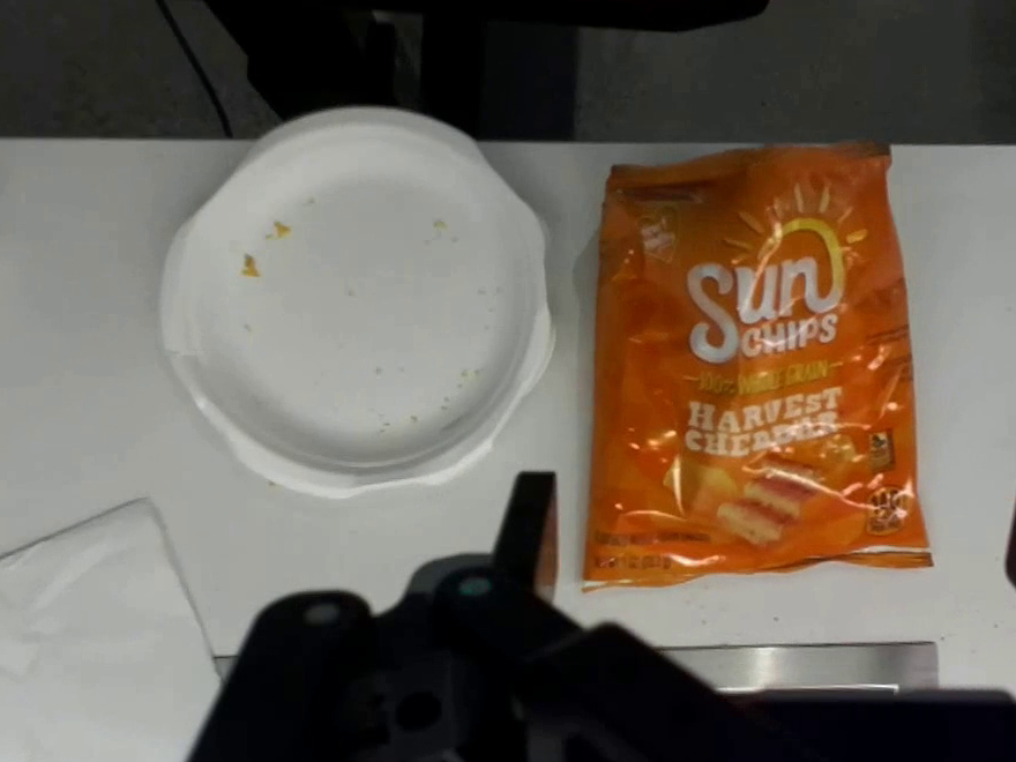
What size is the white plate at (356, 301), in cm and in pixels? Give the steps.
Actual size ≈ 14.2 cm
Edges: (217, 430), (506, 182)
Size in pixels = √((506 - 217)² + (430 - 182)²) = 381 px
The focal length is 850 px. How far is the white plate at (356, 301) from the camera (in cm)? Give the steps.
Distance from the camera = focal length × actual size / size in pixels = 850 × 14.2 / 381 = 31.7 cm
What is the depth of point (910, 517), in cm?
31.6
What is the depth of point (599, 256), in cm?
31.0
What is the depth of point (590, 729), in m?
0.085
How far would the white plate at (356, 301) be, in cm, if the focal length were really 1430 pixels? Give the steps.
Distance from the camera = focal length × actual size / size in pixels = 1430 × 14.2 / 381 = 53.3 cm
